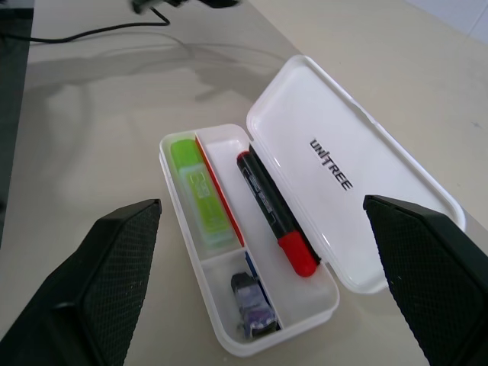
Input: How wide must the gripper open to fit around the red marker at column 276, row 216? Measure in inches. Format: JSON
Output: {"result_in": 0.6}
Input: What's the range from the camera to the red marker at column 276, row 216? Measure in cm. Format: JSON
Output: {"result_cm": 23.5}
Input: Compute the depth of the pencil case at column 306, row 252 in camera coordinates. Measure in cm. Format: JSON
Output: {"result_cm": 21.6}
